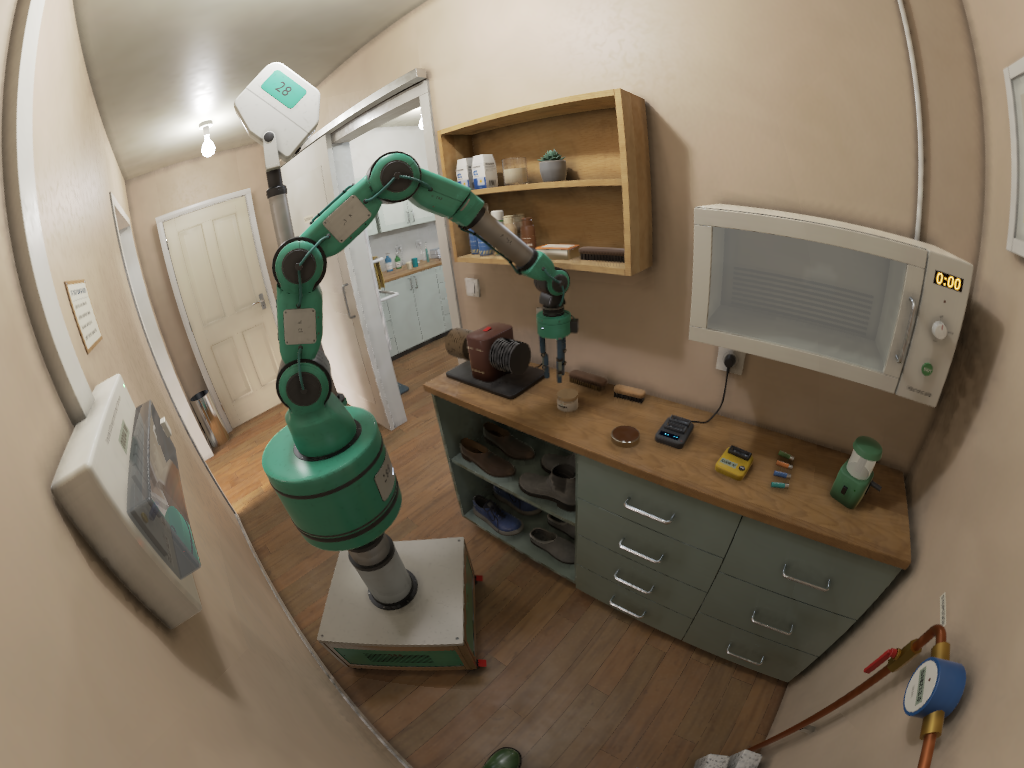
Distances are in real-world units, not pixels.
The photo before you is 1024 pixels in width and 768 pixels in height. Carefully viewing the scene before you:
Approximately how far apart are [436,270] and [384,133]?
66.68 inches

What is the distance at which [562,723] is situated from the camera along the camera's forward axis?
1007mm

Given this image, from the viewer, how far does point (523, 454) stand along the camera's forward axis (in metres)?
1.65

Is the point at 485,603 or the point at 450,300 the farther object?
the point at 450,300

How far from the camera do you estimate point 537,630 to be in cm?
137.8

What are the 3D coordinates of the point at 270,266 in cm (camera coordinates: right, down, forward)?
(-225.1, -109.5, 305.3)

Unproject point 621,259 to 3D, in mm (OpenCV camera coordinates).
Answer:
(313, -355, 1048)

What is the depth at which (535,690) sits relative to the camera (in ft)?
3.74

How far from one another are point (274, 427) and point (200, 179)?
7.639 ft

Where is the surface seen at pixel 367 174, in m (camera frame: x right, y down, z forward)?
(-0.318, -0.462, 0.736)

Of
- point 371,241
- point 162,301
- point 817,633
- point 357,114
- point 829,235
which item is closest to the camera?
point 829,235

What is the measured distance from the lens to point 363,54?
1.40 metres

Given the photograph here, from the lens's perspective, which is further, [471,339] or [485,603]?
[485,603]

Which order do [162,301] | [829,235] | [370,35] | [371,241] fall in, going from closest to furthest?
[829,235] → [370,35] → [162,301] → [371,241]

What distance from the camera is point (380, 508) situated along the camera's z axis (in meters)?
0.95

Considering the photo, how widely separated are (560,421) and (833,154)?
1091 millimetres

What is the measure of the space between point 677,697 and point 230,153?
4.64 meters

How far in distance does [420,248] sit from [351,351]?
2.14 metres

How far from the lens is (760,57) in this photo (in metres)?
0.58

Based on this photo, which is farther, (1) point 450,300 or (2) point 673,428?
(1) point 450,300

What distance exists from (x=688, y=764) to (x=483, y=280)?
6.622 feet

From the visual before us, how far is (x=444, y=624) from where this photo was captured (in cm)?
113.5

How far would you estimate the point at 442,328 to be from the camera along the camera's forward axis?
14.034 ft
